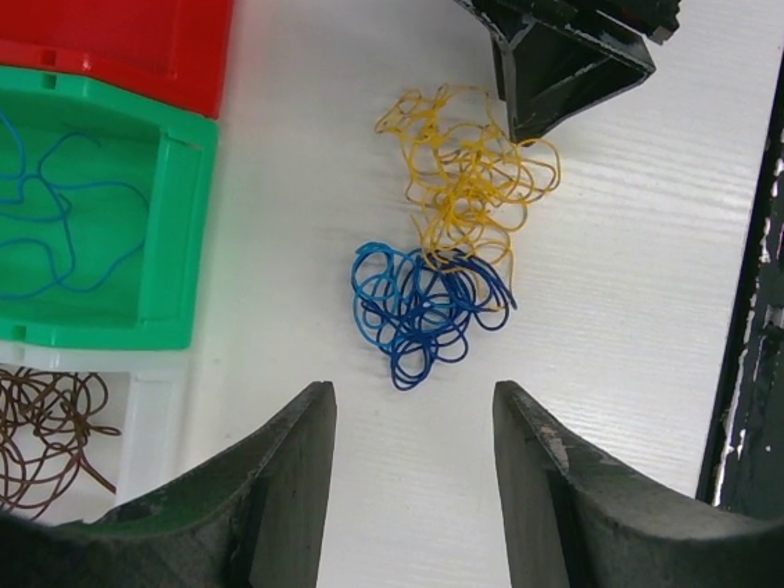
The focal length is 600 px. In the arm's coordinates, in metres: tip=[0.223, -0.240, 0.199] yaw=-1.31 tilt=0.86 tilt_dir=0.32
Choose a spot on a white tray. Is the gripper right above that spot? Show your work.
White tray: at (147, 409)
Where the gripper would land: (441, 340)
Error right in the image ~ -0.148 m
Error up in the image ~ -0.032 m
Image right, in the arm's axes = (cos(yaw), sin(yaw)) = (cos(-1.31), sin(-1.31)) = (0.258, -0.966)
Image up, in the arm's axes = (-sin(yaw), cos(yaw)) = (0.966, 0.258)
Move = error right * image right + error up * image up = -0.148 * (0.258, -0.966) + (-0.032) * (0.966, 0.258) = (-0.069, 0.135) m
Goal = tip + move = (0.223, -0.240) + (-0.069, 0.135) = (0.154, -0.105) m
Distance to move = sqrt((-0.069)**2 + 0.135**2) = 0.152 m
Lined up (within 0.02 m)? 0.152 >= 0.02, so no
